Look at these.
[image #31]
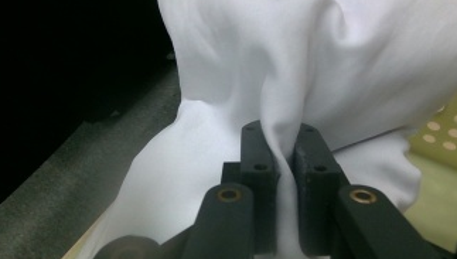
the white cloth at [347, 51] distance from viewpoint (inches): 3.7
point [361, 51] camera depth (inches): 3.6
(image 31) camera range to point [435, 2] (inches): 3.6
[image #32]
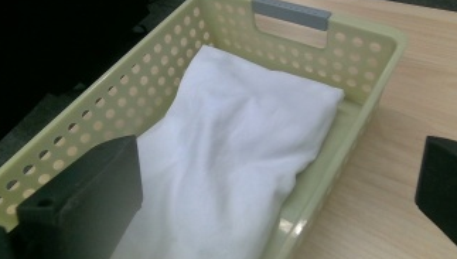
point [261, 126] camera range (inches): 10.4
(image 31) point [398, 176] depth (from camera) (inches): 4.5
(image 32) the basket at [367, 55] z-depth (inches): 9.7
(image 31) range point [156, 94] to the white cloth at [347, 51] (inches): 57.6
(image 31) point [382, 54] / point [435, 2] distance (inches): 0.9
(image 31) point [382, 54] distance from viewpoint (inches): 3.7
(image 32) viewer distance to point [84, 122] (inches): 10.7
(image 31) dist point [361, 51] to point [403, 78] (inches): 0.8
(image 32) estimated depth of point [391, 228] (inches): 8.8
